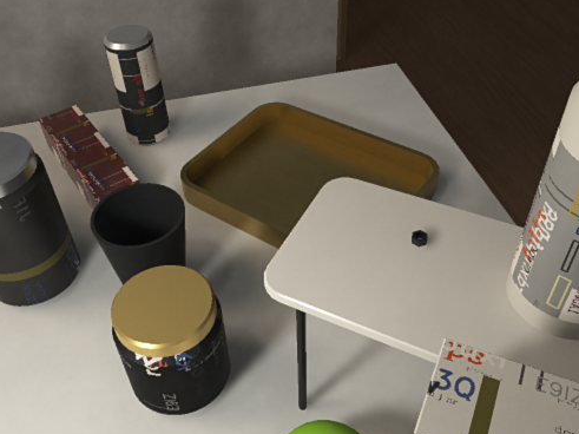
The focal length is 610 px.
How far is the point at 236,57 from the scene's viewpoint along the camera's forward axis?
1.126 meters

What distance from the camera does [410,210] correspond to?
0.424 metres

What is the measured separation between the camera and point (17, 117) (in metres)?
1.097

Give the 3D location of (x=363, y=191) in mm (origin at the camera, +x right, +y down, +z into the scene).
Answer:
(53, -18, 439)

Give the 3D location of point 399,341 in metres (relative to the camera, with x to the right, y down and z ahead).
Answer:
(0.062, 0.070, 0.348)

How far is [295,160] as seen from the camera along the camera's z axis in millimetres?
698

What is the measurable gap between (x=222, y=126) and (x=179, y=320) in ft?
1.240

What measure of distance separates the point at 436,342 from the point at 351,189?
0.137 m

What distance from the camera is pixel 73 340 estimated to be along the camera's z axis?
1.738ft

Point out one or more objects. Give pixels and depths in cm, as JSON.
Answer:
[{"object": "jar", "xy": [7, 217], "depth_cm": 48.1}, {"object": "box", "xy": [85, 155], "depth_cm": 65.5}, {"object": "tray", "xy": [294, 169], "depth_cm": 68.8}, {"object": "cup", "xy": [139, 225], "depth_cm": 56.3}]

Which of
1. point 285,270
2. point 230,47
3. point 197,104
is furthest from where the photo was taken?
point 230,47

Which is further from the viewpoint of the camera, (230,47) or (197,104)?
(230,47)

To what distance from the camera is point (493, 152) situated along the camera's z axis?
6.219 ft

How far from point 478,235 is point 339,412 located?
0.587 feet

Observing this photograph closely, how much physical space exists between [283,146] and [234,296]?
0.226 m

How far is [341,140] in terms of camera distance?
0.716 m

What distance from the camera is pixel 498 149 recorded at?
6.258ft

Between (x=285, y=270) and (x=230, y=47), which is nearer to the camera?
(x=285, y=270)
